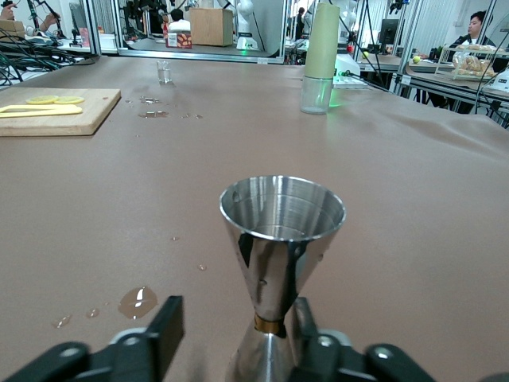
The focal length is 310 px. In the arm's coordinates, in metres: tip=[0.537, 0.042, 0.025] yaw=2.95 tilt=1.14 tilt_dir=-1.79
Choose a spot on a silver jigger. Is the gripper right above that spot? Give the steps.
Silver jigger: pixel (283, 219)
Going straight down, the gripper lands at: (238, 310)
Offset right in the picture ≈ 0.020 m
Offset up in the picture ≈ 0.005 m
Picture right, in the arm's axes = (cos(yaw), sin(yaw)) = (cos(2.95), sin(2.95)) = (-0.982, 0.190)
Picture up, in the arm's axes = (-sin(yaw), cos(yaw)) = (-0.190, -0.982)
Move = offset right × picture right + offset up × picture up = 0.020 × (-0.982, 0.190) + 0.005 × (-0.190, -0.982) = (-0.021, -0.001) m
Target = tip + move = (0.537, 0.042) + (-0.021, -0.001) = (0.516, 0.041) m
Length of the move = √((-0.021)² + (-0.001)²) = 0.021 m
Lined up (within 0.02 m)? 0.021 ≥ 0.02, so no
